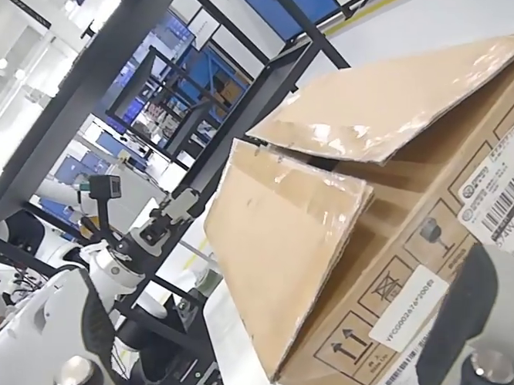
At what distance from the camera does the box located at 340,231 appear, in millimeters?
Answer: It's 198 mm away.
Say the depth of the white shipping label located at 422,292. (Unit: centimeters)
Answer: Estimated at 21.3 cm.
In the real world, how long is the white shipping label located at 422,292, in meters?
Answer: 0.050 m or so.
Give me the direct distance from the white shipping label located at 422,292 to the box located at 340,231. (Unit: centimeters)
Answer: Straight line: 6.3 cm.
